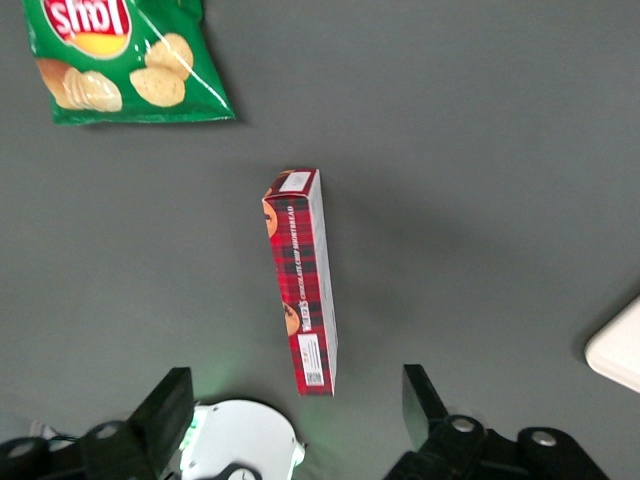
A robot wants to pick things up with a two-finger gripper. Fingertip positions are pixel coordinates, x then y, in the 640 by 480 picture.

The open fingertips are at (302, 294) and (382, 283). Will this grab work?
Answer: No

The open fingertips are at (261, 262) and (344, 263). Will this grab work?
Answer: Yes

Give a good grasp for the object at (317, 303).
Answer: [[270, 299], [345, 283]]

